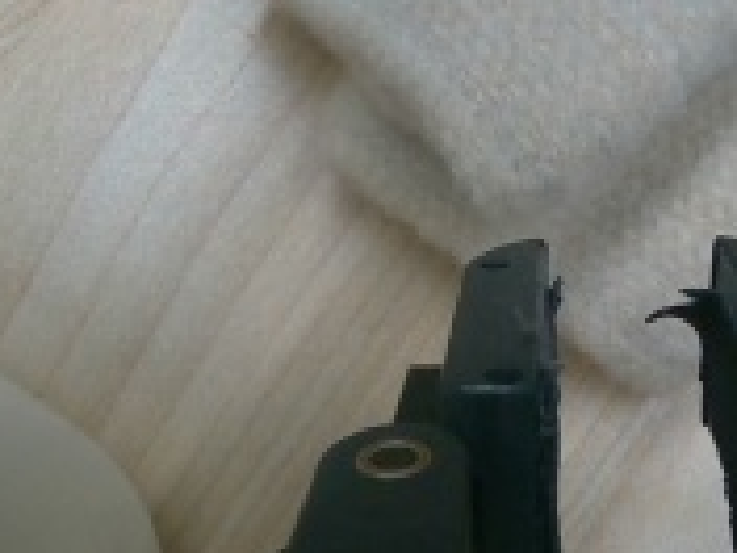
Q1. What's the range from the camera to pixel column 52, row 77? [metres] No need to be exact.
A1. The distance from the camera to pixel column 52, row 77 is 0.17 metres.

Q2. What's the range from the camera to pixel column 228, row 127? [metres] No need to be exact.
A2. The distance from the camera to pixel column 228, row 127 is 0.16 metres.

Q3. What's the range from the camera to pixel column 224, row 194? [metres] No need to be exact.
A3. The distance from the camera to pixel column 224, row 194 is 0.16 metres.

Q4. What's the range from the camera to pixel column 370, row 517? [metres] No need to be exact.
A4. The distance from the camera to pixel column 370, row 517 is 0.07 metres.

